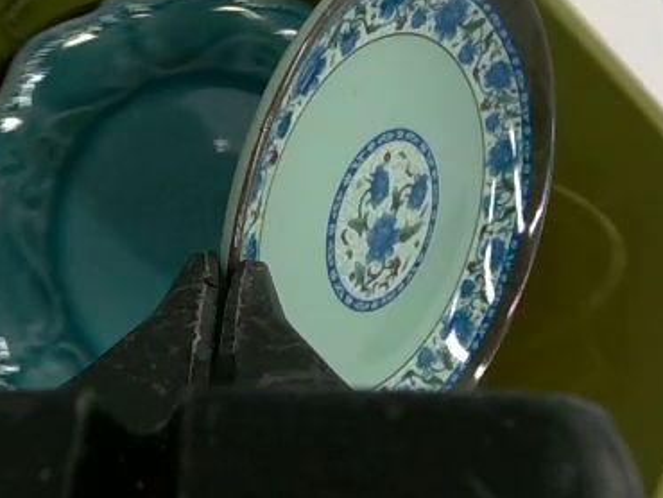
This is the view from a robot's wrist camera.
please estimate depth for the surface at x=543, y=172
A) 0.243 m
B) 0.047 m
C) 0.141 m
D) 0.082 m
A) 0.243 m

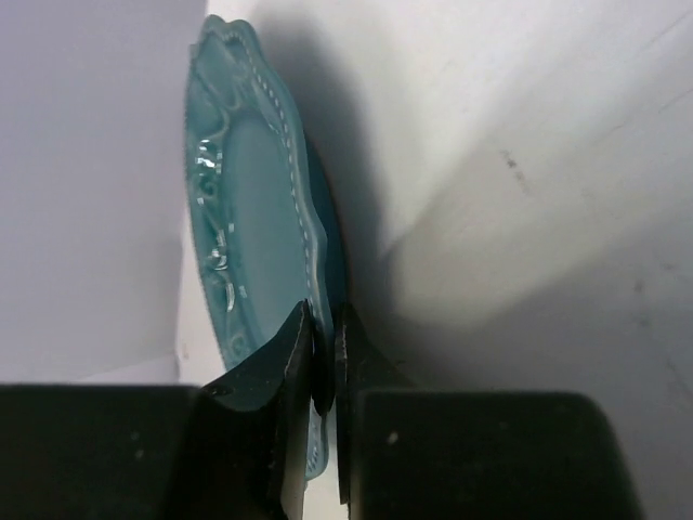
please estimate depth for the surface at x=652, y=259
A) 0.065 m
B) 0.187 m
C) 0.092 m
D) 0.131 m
A) 0.065 m

